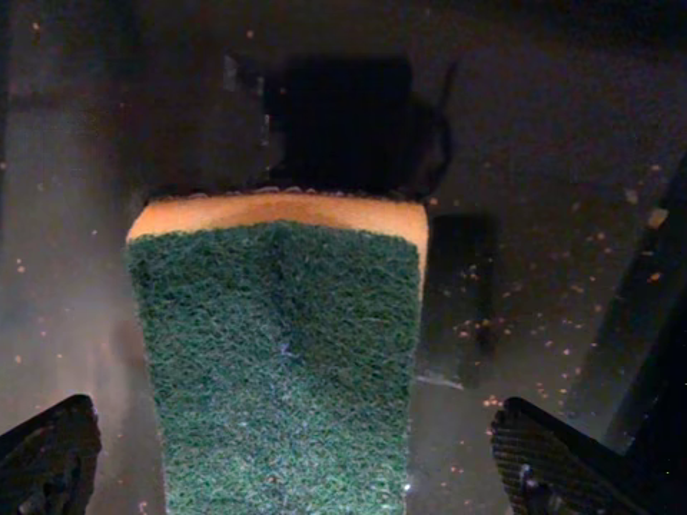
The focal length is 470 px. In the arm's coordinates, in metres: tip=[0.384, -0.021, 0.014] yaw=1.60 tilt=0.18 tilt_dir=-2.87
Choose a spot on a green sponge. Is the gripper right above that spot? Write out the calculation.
Green sponge: at (279, 374)
Where the gripper would land: (297, 422)
Offset right in the picture ≈ -0.004 m
Offset up in the picture ≈ 0.012 m
Picture right, in the arm's axes = (cos(yaw), sin(yaw)) = (cos(1.60), sin(1.60)) = (-0.029, 1.000)
Picture up, in the arm's axes = (-sin(yaw), cos(yaw)) = (-1.000, -0.029)
Move = offset right × picture right + offset up × picture up = -0.004 × (-0.029, 1.000) + 0.012 × (-1.000, -0.029) = (-0.012, -0.004) m
New position = tip + move = (0.384, -0.021) + (-0.012, -0.004) = (0.372, -0.025) m
Distance to move = √((-0.012)² + (-0.004)²) = 0.013 m
Lined up (within 0.02 m)? 0.013 < 0.02, so yes
